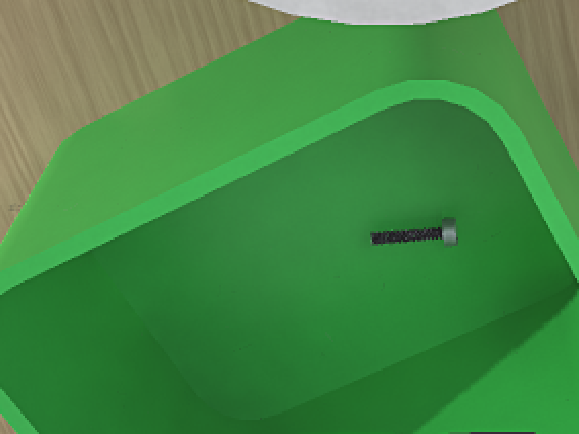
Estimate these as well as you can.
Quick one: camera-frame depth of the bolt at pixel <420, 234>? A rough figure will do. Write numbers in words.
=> Two hundred forty-three millimetres
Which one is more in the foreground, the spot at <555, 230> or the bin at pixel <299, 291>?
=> The spot at <555, 230>
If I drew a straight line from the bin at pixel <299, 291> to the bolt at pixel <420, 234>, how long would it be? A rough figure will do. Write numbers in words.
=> Thirty millimetres
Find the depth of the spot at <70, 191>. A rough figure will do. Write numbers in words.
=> Two hundred thirteen millimetres
